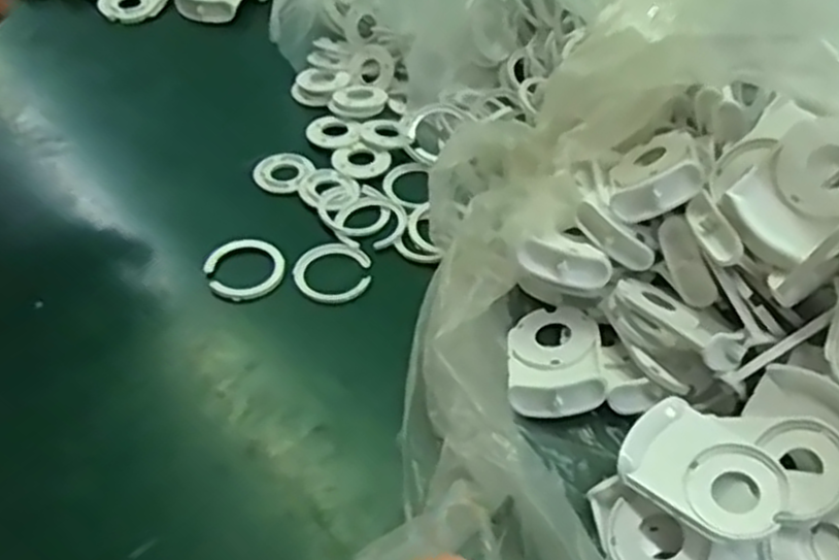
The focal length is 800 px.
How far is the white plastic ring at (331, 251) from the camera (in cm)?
54.4
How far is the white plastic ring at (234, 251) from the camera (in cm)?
54.0
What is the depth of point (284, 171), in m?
0.610
